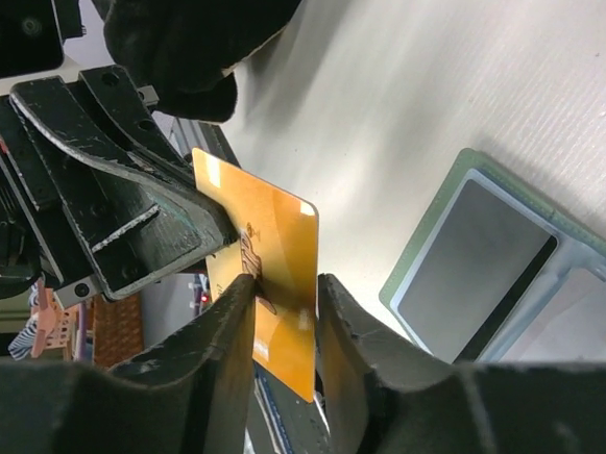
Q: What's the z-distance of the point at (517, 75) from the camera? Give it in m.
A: 0.212 m
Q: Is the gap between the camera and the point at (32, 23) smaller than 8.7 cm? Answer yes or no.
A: No
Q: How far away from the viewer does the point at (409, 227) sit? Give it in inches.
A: 10.4 in
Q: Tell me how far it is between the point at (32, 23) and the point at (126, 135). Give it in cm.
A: 7.9 cm
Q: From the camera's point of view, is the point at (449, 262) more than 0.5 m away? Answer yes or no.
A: No
